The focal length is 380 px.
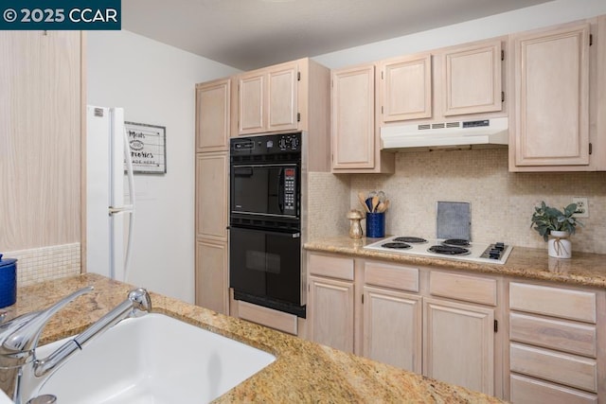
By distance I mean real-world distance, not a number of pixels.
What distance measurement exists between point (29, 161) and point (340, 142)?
1.91 m

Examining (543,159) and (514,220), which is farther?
(514,220)

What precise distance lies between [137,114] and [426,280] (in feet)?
7.79

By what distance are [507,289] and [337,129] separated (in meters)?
1.53

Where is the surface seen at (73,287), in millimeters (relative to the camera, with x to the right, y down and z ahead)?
(-866, 322, 1416)

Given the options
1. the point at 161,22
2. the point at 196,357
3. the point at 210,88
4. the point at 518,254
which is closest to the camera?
the point at 196,357

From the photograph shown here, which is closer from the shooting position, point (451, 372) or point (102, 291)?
point (102, 291)

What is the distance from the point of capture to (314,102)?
8.85ft

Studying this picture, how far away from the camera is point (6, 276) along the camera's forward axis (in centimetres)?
119

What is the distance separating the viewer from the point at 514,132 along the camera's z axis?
216 cm

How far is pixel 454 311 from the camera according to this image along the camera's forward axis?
81.1 inches

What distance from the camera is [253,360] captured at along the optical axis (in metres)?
0.93

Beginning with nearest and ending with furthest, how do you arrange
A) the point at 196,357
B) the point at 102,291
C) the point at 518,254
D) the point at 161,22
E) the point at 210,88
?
1. the point at 196,357
2. the point at 102,291
3. the point at 518,254
4. the point at 161,22
5. the point at 210,88

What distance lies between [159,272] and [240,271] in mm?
685

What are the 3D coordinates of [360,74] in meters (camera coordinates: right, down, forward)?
(0.41, -0.91, 2.67)

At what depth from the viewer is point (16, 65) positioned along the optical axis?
1.39m

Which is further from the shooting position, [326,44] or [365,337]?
[326,44]

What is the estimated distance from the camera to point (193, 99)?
10.8 feet

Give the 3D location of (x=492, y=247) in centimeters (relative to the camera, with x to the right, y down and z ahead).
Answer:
(121, 29, 238)

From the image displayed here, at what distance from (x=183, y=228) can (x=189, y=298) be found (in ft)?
2.06

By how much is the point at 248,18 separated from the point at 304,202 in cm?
132

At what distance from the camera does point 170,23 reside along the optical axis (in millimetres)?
2656

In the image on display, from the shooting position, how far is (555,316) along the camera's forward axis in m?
1.78
